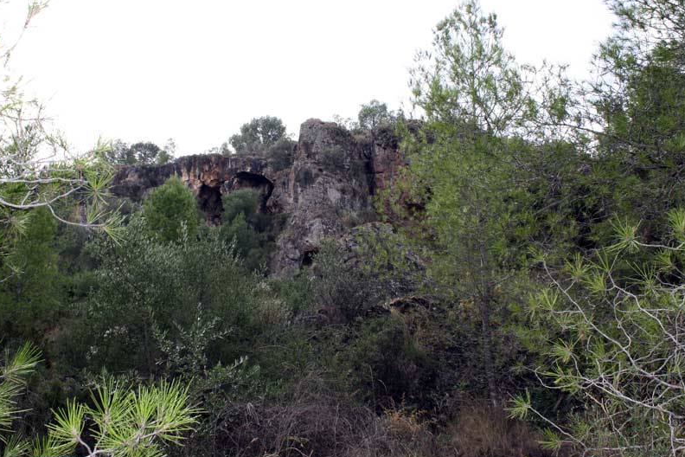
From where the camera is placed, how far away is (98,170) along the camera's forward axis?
7.95 feet

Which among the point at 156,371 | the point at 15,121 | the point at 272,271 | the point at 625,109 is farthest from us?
the point at 272,271

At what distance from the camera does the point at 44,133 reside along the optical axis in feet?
7.81

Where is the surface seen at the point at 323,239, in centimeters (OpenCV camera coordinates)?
(-41, 22, 1046)

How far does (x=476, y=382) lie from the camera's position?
722 centimetres

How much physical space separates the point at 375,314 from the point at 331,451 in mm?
3974

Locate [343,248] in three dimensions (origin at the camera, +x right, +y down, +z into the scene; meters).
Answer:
(0.03, 0.47, 11.49)

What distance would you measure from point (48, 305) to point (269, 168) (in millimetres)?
25155

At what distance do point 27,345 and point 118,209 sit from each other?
2.52ft

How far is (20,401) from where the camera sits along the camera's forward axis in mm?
6212

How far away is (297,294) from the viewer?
9338 millimetres

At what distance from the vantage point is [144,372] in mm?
5739

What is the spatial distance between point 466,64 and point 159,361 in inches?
198

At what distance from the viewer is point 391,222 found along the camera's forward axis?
828 cm

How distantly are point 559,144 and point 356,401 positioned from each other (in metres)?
4.02

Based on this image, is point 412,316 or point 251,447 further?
point 412,316

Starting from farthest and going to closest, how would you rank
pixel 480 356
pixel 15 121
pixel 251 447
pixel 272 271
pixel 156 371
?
pixel 272 271 > pixel 480 356 > pixel 156 371 > pixel 251 447 > pixel 15 121

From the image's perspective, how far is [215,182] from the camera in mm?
33919

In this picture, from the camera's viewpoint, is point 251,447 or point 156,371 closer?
point 251,447

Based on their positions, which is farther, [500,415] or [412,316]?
[412,316]

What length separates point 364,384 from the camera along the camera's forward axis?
7179 mm

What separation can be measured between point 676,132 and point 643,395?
74.5 inches

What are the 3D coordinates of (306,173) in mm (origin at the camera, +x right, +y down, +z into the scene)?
(-1926, -2958, 26332)
